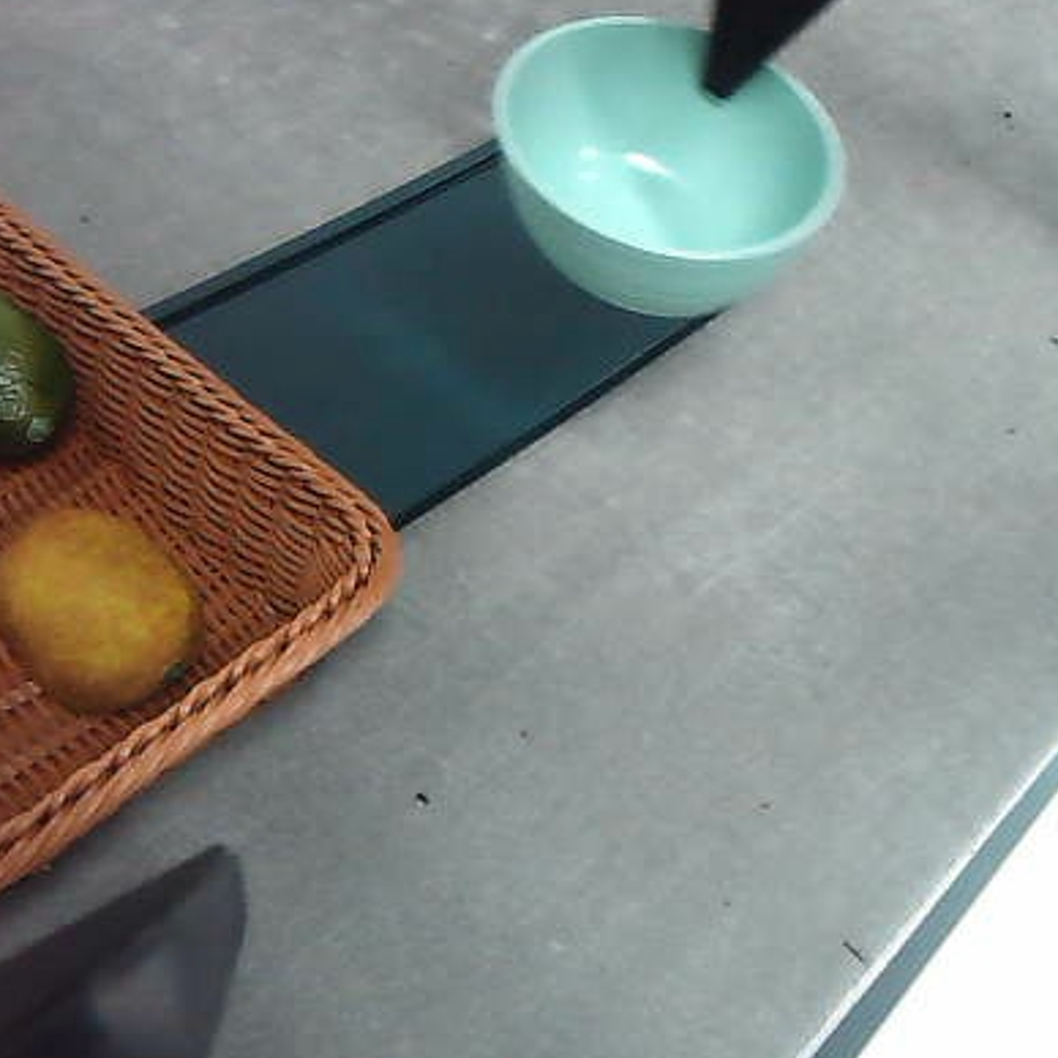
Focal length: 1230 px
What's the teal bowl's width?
About 0.137 m

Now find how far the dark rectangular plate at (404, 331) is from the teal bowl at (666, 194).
About 0.134 m

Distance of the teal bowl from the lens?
About 0.555 m

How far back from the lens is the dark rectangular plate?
About 0.566 m

